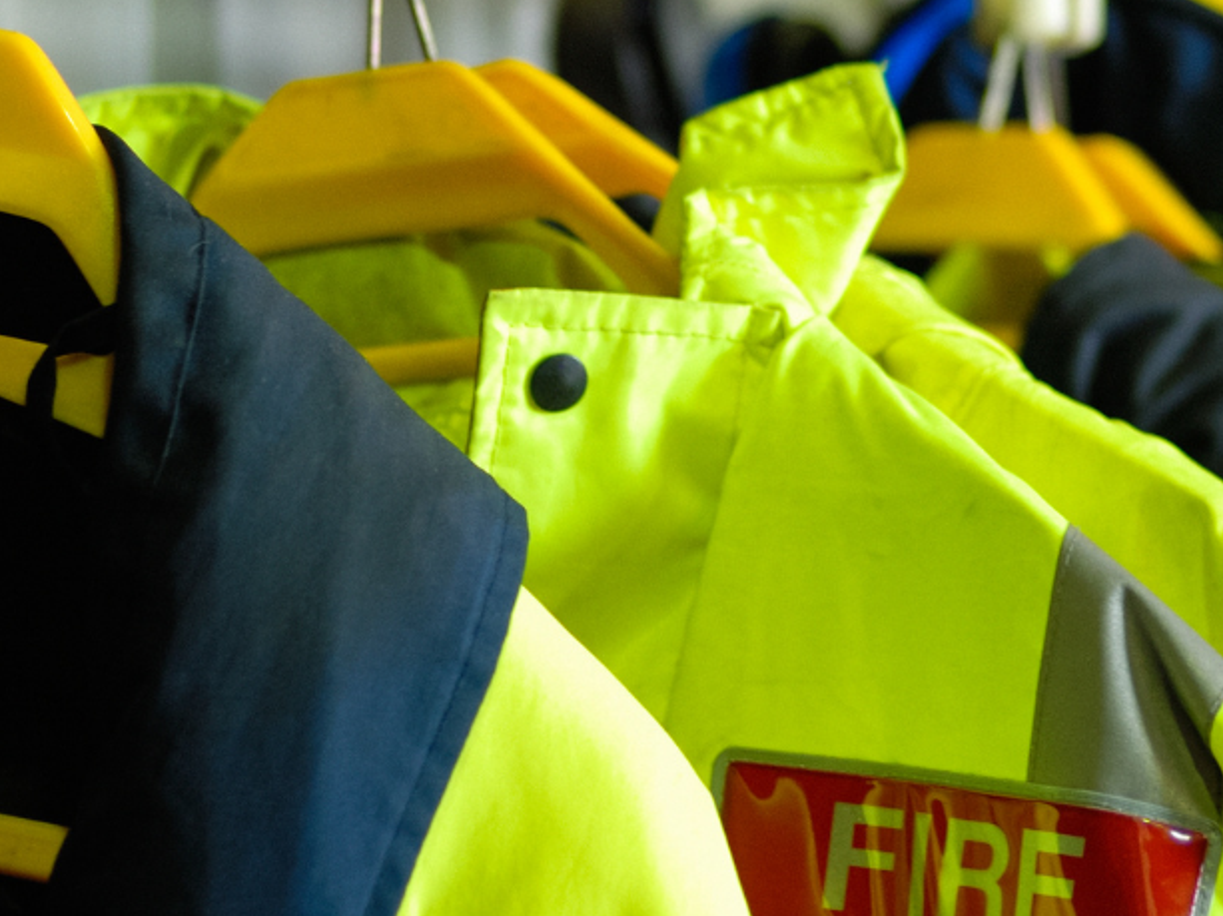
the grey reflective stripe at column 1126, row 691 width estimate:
0.053 m
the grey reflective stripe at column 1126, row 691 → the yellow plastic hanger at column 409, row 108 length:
0.280 m
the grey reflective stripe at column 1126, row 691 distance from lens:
0.690 m
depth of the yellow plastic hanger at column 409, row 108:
0.782 m
